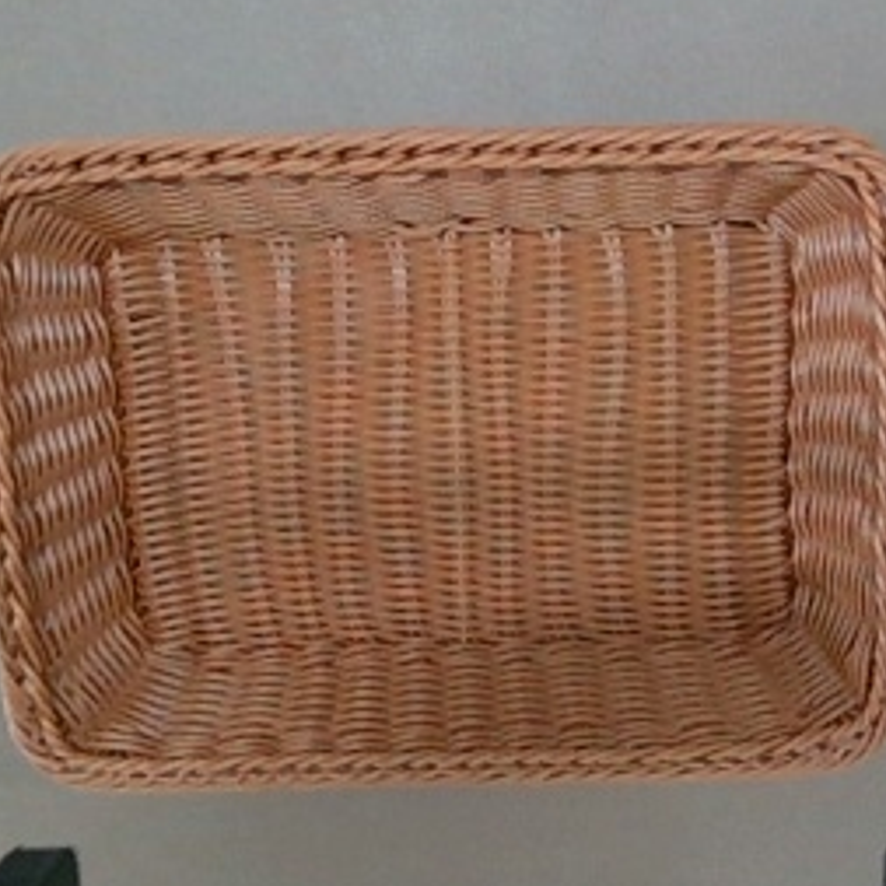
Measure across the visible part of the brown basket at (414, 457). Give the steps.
Physical size ≈ 24.0 cm
Edges: (432, 136), (445, 780)
Apparent size = √((445 − 432)² + (780 − 136)²) = 644 px
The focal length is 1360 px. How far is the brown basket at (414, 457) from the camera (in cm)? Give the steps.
Depth = focal length × physical size ÷ apparent size = 1360 × 24.0 ÷ 644 = 50.7 cm
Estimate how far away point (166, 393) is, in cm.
54.3
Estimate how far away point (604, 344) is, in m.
0.543
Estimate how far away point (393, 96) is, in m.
0.529
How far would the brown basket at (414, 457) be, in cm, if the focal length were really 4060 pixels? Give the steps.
Depth = focal length × physical size ÷ apparent size = 4060 × 24.0 ÷ 644 = 151.3 cm
